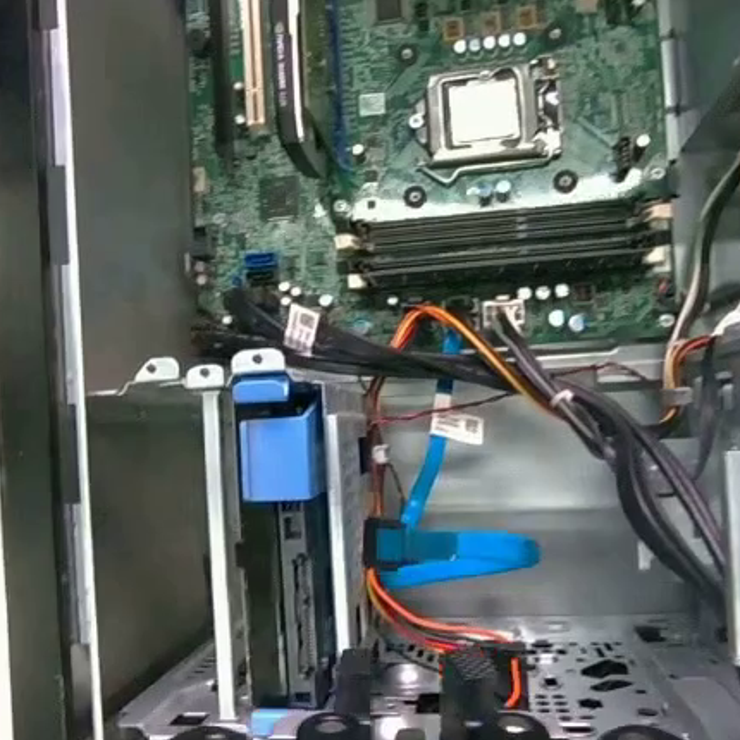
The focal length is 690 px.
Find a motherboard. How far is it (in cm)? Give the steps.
Pixel: (460, 152)
Endpoints: (193, 170), (668, 170)
Span in pixels = 668 - 193 = 475 px
Actual span ≈ 24.4 cm
Depth = focal length · actual span / span in pixels = 690 · 24.4 / 475 = 35.4 cm
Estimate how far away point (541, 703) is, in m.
0.275
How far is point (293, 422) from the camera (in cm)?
21.8
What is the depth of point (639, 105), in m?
0.337
